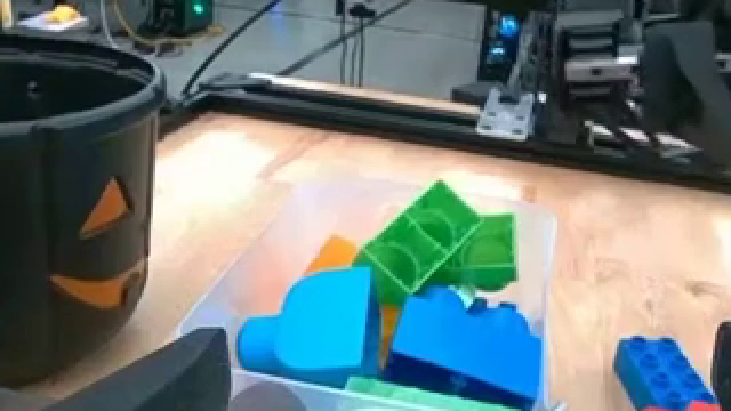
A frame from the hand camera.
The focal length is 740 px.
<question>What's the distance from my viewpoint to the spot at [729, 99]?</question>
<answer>Approx. 31.8 cm</answer>
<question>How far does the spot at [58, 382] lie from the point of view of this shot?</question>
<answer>Approx. 36.6 cm</answer>
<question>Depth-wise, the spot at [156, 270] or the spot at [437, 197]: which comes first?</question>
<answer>The spot at [437, 197]</answer>
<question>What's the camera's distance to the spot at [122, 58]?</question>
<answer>Approx. 41.4 cm</answer>
